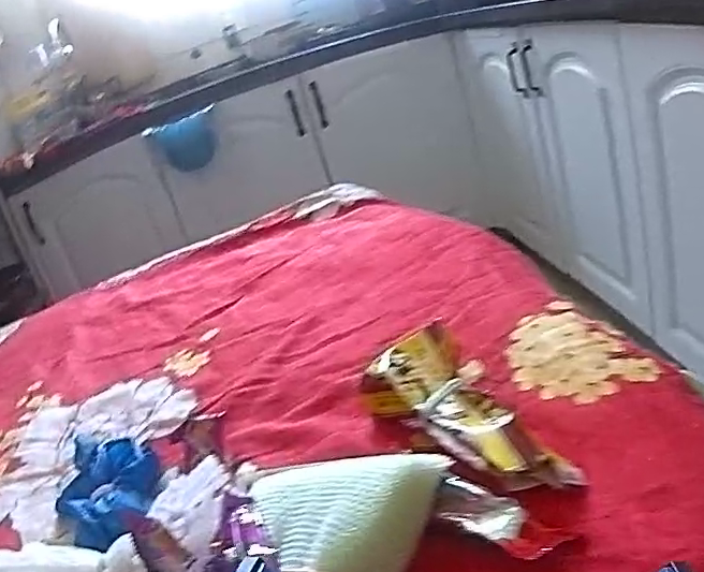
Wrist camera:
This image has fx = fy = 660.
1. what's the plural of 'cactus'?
cacti or cactuses
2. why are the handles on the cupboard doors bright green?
they're not green, the cupboard handles are dark, close to black.
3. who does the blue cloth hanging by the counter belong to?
can't tell from a photo
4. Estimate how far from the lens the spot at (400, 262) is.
51.4 centimetres from the camera.
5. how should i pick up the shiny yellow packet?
pinch it gently by an edge
